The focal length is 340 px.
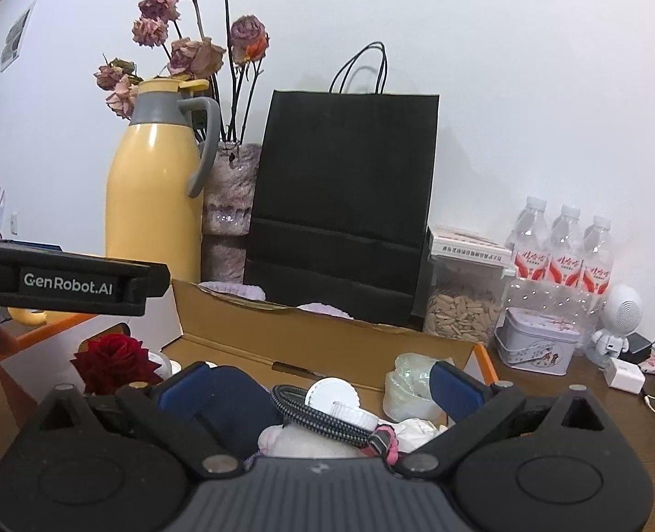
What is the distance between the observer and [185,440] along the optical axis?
6.0cm

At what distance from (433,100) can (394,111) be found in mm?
54

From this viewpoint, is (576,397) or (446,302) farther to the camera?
(446,302)

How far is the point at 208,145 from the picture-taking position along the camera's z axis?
1.204 feet

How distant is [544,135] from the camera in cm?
43.9

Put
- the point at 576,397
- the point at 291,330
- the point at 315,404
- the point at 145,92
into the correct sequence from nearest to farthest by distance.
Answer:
the point at 576,397, the point at 315,404, the point at 291,330, the point at 145,92

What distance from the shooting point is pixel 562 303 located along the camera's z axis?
16.90 inches

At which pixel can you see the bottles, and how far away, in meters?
[561, 254], 0.423 meters

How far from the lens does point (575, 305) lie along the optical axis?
16.62 inches

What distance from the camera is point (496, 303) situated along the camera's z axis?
403 millimetres

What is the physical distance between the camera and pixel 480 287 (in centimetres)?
40.3

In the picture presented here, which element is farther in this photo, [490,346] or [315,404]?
[490,346]

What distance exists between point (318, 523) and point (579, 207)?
589mm

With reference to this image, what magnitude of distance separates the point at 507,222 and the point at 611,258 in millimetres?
191

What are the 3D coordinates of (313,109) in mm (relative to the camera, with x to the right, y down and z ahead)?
(-19, -224, 452)

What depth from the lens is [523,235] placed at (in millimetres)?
448

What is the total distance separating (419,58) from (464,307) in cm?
40.3

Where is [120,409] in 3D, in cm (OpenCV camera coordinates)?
(-5.5, 3.7, 7.2)
